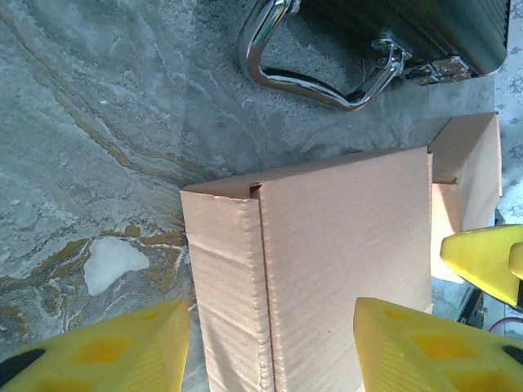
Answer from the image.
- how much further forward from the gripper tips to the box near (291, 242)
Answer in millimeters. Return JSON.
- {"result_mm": 22}
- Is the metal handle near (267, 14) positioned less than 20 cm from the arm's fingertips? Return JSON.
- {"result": true}
